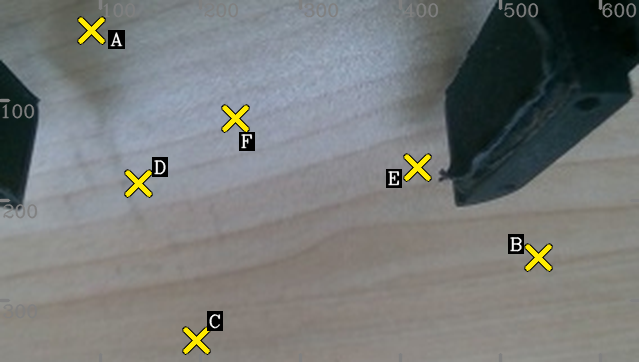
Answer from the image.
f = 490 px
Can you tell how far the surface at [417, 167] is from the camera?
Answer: 11.8 centimeters
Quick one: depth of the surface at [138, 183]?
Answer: 11.9 centimeters
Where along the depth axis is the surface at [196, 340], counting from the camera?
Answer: 13.9 centimeters
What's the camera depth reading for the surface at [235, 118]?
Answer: 11.3 centimeters
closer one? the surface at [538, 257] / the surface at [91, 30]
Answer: the surface at [91, 30]
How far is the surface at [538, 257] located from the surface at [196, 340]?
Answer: 9.7 centimeters
